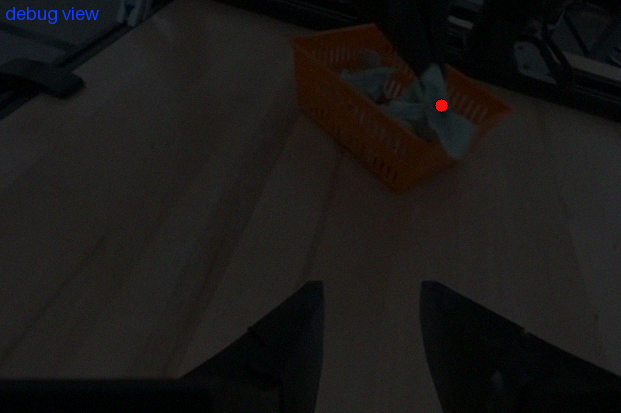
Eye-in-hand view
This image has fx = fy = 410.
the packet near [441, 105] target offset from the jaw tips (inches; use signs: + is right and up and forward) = 2, 2, 5
